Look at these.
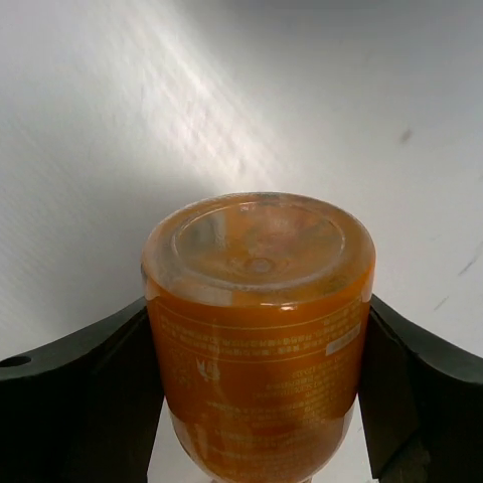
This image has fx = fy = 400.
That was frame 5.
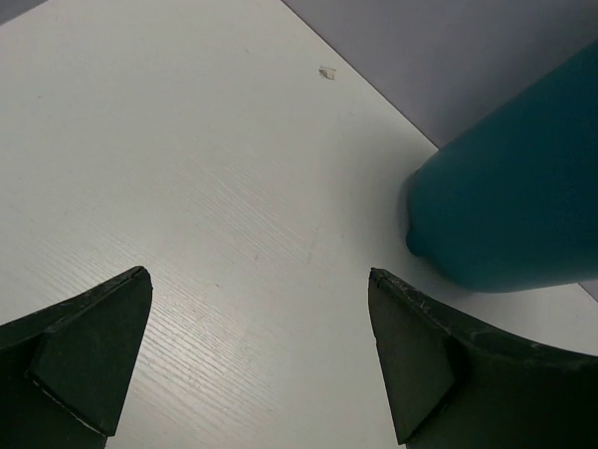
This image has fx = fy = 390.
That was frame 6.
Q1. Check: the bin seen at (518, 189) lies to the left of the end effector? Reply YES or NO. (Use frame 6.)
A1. NO

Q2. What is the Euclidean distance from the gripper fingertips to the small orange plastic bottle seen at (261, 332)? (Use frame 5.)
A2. approx 6 cm

